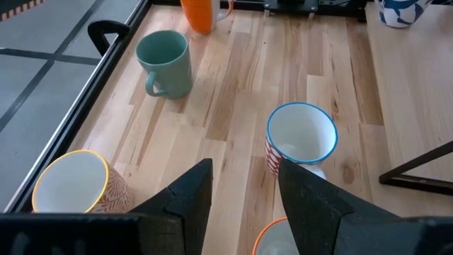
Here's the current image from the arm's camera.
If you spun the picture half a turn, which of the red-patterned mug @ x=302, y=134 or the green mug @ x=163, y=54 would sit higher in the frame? The red-patterned mug
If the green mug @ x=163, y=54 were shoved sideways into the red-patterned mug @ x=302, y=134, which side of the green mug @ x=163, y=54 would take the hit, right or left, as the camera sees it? Right
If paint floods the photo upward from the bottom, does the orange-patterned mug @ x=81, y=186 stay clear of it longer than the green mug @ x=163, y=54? No
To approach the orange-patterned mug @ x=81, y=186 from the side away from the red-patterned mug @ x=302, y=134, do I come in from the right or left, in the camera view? Left
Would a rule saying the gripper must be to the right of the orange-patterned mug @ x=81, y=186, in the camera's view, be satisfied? Yes
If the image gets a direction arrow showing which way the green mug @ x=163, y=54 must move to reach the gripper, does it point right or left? Right
